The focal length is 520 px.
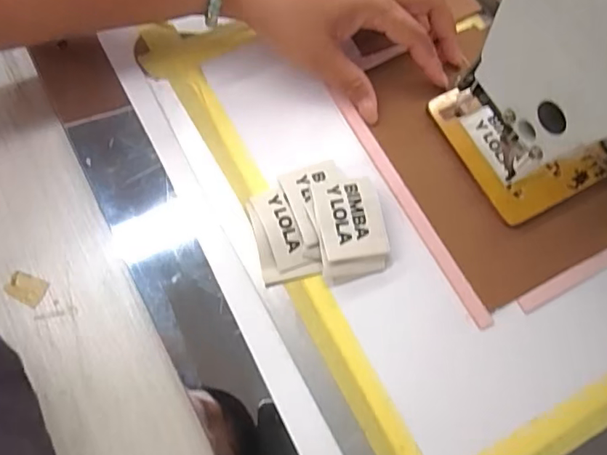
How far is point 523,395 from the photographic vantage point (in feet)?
1.017

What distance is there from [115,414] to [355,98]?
25.4 cm

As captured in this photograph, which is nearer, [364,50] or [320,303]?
[320,303]

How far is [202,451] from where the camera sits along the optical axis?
0.311 meters

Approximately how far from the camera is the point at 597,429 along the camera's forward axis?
302 mm

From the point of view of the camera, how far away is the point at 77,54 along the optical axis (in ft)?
1.294

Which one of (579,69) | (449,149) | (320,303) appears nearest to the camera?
(579,69)

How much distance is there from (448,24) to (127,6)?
21.4 cm

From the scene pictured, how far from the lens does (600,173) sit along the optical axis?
356mm

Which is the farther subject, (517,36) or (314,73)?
(314,73)

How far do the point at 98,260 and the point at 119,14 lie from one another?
0.160 metres

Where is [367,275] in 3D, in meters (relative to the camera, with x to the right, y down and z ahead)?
(0.041, 0.030, 0.329)

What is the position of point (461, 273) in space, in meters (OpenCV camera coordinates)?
(0.102, 0.030, 0.333)

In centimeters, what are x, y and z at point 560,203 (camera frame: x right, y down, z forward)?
(17.3, -1.6, 34.8)

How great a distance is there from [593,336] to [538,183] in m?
0.105

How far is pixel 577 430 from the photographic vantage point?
0.987ft

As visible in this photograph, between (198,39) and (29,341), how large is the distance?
0.238 meters

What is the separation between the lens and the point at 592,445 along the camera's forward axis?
0.992 feet

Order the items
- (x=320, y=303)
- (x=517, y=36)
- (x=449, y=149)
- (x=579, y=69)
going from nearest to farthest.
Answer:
(x=579, y=69), (x=517, y=36), (x=320, y=303), (x=449, y=149)

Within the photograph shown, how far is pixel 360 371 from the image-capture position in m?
0.308

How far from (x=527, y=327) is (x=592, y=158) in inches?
5.10

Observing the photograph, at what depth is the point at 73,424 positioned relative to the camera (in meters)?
0.312

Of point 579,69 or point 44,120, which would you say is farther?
point 44,120
